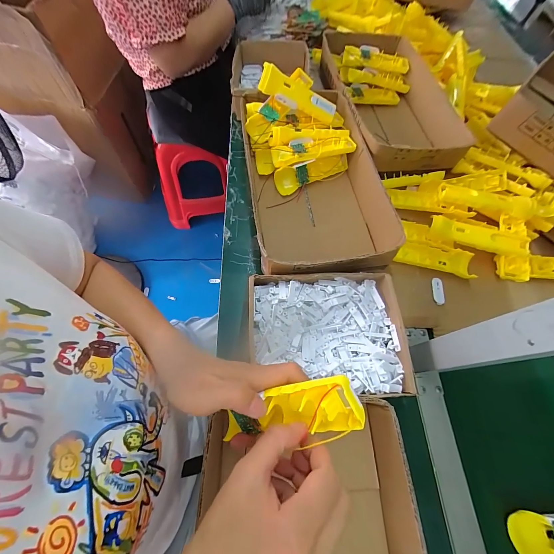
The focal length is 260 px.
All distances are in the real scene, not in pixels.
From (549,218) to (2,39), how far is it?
4.662 feet

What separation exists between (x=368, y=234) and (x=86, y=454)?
49.2cm

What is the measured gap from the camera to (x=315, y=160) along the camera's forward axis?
20.41 inches

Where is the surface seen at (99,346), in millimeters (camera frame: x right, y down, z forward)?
(-150, 59, 221)

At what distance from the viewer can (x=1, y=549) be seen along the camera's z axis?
0.139 meters

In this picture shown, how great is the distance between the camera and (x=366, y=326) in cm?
38.0

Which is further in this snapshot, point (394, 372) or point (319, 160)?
point (319, 160)

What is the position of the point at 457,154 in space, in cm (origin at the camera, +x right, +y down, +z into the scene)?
(35.5, -24.0, 51.2)

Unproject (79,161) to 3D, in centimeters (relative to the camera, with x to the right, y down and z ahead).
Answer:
(-77.6, -45.5, 102.7)

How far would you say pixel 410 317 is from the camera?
0.433m

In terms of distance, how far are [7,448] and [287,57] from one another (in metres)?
0.899

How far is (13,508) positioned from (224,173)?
1.161 m

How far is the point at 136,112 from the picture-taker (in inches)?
40.99

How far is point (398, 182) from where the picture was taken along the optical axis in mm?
523

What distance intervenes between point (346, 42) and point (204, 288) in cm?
101.9

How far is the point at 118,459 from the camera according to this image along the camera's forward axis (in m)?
0.204

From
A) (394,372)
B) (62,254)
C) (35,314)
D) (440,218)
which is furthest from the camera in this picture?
(440,218)

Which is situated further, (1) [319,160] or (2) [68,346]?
(1) [319,160]

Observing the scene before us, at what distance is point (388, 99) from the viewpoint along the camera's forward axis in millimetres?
662

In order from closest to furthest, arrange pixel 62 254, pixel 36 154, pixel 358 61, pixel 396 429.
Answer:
pixel 62 254
pixel 396 429
pixel 358 61
pixel 36 154

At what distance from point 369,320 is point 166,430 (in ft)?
0.948

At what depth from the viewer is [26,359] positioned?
0.178 meters

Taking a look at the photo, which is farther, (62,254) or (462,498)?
(462,498)
